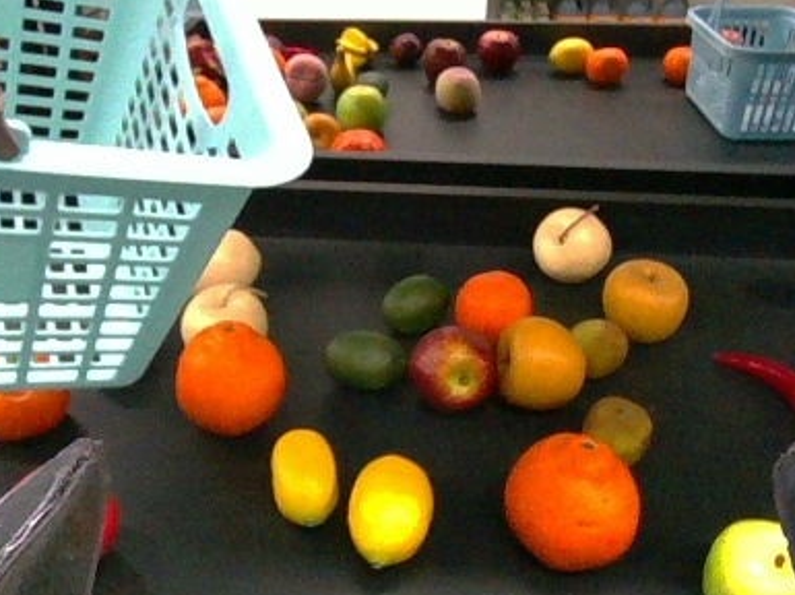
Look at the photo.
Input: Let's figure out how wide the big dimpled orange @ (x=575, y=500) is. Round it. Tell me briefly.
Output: It's about 10 cm across.
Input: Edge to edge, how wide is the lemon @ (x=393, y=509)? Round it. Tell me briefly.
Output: Maybe 7 cm.
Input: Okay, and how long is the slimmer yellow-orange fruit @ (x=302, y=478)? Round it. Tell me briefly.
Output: 8 cm.
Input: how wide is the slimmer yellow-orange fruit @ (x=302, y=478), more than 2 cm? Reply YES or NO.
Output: YES.
